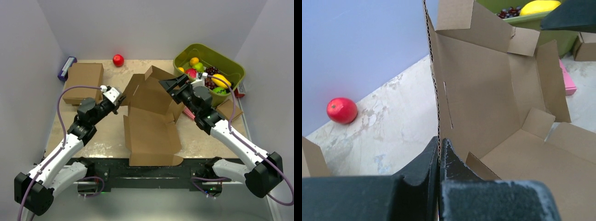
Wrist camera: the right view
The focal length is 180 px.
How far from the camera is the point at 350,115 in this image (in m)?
0.52

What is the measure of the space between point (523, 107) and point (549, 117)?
60 mm

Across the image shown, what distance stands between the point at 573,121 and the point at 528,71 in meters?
0.16

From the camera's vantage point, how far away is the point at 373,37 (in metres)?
0.52

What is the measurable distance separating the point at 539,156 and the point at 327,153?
529 mm

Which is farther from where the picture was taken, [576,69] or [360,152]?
[576,69]

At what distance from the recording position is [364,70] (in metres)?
0.56

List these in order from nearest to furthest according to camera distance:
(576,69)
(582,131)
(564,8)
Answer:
1. (564,8)
2. (582,131)
3. (576,69)

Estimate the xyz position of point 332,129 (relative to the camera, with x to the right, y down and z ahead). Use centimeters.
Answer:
(-36.5, 5.2, 53.9)

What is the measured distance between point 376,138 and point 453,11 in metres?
0.40

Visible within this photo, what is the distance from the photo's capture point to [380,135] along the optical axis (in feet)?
1.61

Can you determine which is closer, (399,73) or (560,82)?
(560,82)

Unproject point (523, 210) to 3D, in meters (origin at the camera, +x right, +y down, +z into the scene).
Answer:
(0.012, 0.017, 0.030)

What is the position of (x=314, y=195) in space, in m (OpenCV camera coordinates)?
(-0.024, 0.015, 0.031)

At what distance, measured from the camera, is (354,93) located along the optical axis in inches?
22.65

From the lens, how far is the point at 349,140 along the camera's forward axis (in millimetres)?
500

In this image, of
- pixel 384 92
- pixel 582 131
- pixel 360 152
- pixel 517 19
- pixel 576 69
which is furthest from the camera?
pixel 384 92

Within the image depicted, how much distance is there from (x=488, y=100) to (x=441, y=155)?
0.748 ft

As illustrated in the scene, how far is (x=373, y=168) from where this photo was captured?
434 mm

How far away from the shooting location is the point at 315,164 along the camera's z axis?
0.35 meters

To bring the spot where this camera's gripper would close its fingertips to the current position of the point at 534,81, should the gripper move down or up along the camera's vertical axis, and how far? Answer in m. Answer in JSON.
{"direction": "up", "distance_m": 0.094}

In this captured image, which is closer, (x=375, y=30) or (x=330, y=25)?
(x=330, y=25)

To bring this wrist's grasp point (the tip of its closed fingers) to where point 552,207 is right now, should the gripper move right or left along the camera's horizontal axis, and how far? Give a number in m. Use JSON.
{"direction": "right", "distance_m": 0.026}

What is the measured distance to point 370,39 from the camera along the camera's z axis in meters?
0.52

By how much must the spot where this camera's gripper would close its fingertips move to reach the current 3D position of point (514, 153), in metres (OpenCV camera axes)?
(0.133, 0.057, 0.205)

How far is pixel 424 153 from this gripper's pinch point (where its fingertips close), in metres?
0.04

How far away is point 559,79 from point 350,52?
540mm
